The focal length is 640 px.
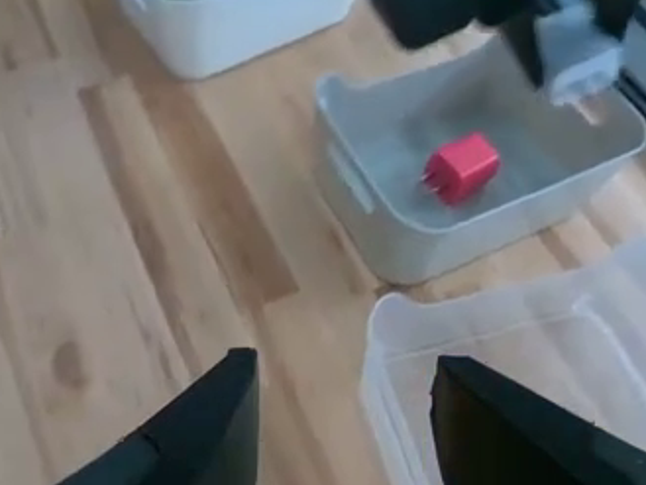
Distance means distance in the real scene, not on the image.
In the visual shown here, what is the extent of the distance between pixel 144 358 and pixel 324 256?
14.0 cm

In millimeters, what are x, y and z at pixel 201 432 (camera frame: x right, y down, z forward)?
(-14, 22, 73)

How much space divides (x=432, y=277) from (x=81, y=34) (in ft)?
1.177

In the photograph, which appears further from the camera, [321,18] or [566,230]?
[321,18]

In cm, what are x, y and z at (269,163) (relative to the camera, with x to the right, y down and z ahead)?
(-4.1, -5.9, 48.3)

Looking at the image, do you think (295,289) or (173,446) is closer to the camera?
(173,446)

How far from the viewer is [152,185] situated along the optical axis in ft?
1.506

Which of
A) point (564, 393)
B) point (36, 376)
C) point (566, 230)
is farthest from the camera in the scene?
point (566, 230)

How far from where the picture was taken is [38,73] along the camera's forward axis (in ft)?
1.659

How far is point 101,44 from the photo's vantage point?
532 millimetres

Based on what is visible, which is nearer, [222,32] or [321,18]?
[222,32]

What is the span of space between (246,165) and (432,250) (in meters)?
0.166

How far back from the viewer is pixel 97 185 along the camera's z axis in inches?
17.88

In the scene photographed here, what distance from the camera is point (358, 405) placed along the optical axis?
389 millimetres

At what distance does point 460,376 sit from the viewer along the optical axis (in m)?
0.093

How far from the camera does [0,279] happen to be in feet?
1.326

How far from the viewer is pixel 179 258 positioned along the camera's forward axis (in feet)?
1.407

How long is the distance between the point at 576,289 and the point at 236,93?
11.72 inches

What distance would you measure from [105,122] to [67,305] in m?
0.158

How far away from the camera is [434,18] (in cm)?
32.9

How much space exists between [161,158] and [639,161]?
38.1 centimetres

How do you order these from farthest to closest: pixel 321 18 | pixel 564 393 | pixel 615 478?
1. pixel 321 18
2. pixel 564 393
3. pixel 615 478

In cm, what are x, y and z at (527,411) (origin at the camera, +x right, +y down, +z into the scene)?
(2.6, 2.1, 8.0)
